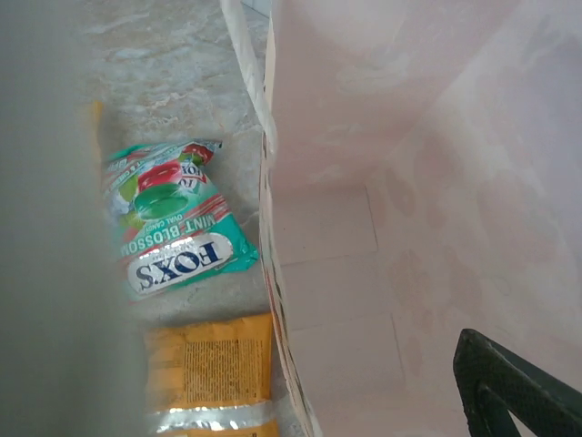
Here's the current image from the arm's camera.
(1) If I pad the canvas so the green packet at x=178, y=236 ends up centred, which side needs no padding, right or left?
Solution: right
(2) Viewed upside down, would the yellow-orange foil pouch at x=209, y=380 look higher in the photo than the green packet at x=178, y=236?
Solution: yes
